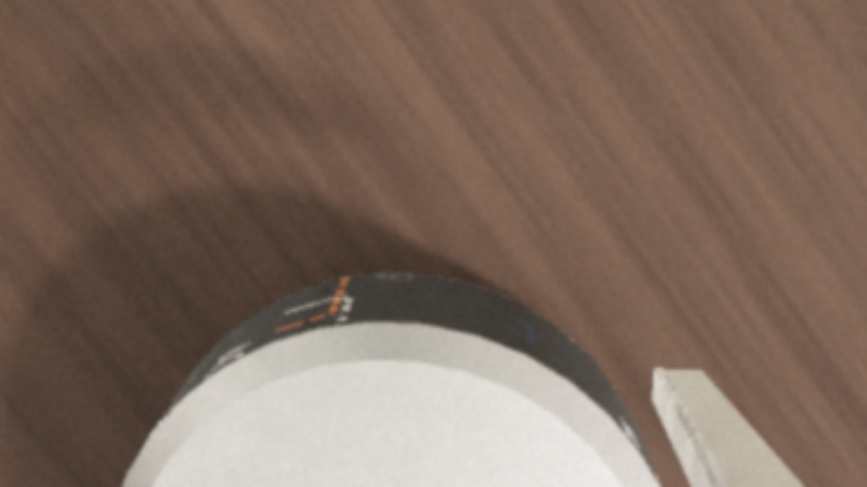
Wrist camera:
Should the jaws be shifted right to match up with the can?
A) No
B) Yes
B) Yes

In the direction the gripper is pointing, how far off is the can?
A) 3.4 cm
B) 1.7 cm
B) 1.7 cm

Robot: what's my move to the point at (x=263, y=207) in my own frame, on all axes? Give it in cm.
Left: 1.0 cm / up: 0.1 cm / forward: 5.7 cm

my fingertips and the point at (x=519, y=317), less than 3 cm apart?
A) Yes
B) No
B) No

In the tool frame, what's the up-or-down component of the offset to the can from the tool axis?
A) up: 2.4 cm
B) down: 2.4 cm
B) down: 2.4 cm

